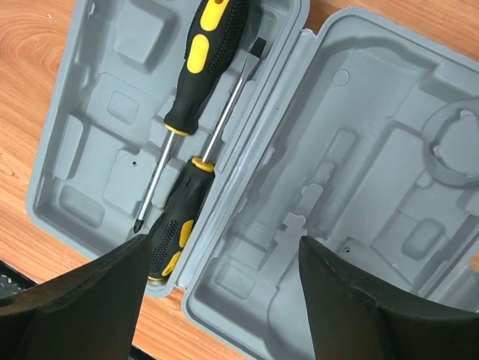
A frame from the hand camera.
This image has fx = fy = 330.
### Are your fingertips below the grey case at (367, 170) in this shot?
Yes.

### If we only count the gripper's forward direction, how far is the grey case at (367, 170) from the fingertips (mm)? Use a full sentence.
Ignoring sideways offset, the grey case at (367, 170) is ahead of the fingertips along the approach axis by 44 mm.

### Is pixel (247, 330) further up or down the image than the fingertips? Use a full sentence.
Pixel (247, 330) is further down in the image.

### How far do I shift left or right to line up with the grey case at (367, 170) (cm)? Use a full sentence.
The left-right offset of the grey case at (367, 170) with respect to the end effector is 7.6 cm to the right.

